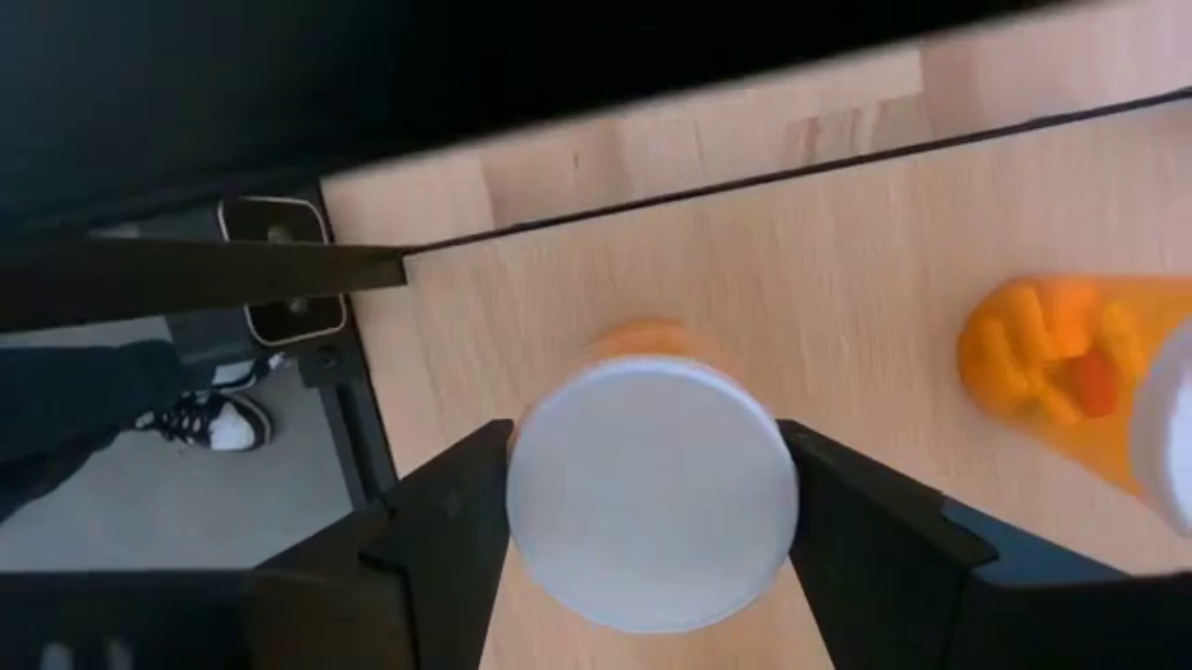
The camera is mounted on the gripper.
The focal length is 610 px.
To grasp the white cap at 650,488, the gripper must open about 4.4 cm.
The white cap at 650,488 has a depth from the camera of 9.0 cm.
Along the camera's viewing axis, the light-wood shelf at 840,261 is 14.4 cm out.
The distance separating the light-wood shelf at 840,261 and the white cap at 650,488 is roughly 8.5 cm.
